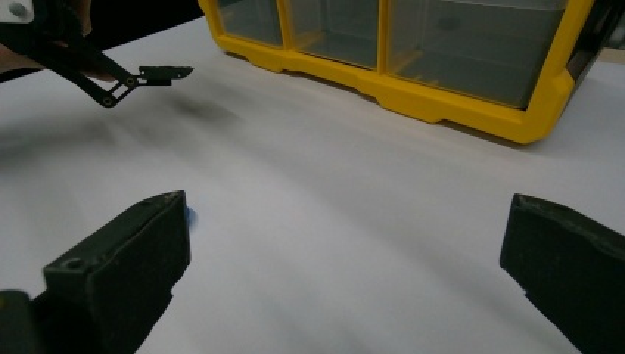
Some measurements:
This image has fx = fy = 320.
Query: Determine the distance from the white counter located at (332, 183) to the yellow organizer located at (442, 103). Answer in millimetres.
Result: Straight-line distance, the white counter located at (332, 183) to the yellow organizer located at (442, 103): 107 mm.
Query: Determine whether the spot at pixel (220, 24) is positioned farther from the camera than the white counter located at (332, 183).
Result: Yes
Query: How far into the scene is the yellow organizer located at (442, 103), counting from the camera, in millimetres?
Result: From the viewpoint of this photo, the yellow organizer located at (442, 103) is 244 mm away.
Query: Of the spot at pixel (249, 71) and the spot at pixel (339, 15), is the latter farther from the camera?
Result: No
